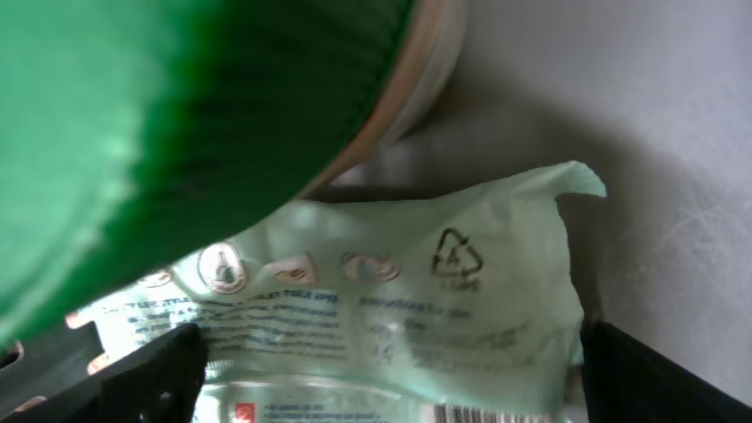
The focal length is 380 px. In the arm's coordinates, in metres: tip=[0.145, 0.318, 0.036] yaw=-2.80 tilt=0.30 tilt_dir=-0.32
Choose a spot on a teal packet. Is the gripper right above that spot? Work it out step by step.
Teal packet: at (405, 297)
Going straight down, the gripper lands at: (374, 348)
Gap right in the picture: about 0.009 m
Gap up in the picture: about 0.021 m
Picture right, in the arm's axes = (cos(yaw), sin(yaw)) = (cos(-2.80), sin(-2.80)) = (-0.942, -0.335)
Picture up, in the arm's axes = (-sin(yaw), cos(yaw)) = (0.335, -0.942)
Move = gap right * picture right + gap up * picture up = 0.009 * (-0.942, -0.335) + 0.021 * (0.335, -0.942) = (-0.001, -0.023) m
New position = tip + move = (0.145, 0.318) + (-0.001, -0.023) = (0.144, 0.295) m
Distance to move = sqrt((-0.001)^2 + (-0.023)^2) = 0.023 m
Lined up (within 0.02 m)? 0.023 >= 0.02, so no
